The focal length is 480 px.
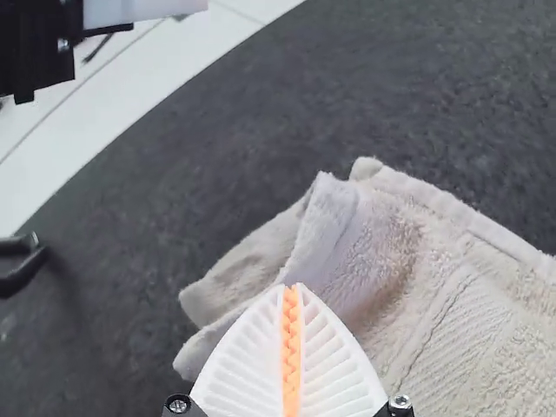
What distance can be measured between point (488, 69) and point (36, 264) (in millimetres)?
361

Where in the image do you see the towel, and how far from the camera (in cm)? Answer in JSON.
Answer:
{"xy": [473, 316], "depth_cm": 17.4}

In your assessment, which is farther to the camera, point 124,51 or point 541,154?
point 124,51

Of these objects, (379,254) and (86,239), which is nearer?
(379,254)

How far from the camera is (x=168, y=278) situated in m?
0.27

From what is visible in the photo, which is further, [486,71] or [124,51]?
[124,51]

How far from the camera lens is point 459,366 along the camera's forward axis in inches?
6.48

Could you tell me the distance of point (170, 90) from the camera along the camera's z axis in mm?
435

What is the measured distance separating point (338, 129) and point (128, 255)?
0.511 feet

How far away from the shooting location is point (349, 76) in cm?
31.4

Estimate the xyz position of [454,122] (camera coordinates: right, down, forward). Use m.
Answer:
(0.095, -0.054, 0.247)

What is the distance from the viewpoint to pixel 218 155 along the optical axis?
1.045ft

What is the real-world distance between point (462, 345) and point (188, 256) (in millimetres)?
164

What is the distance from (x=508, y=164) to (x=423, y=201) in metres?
0.05

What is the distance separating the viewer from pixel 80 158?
43.1cm

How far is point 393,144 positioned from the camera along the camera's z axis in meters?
0.26

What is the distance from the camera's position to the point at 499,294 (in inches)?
6.93

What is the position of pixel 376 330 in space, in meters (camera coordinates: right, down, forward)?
(0.037, 0.045, 0.188)
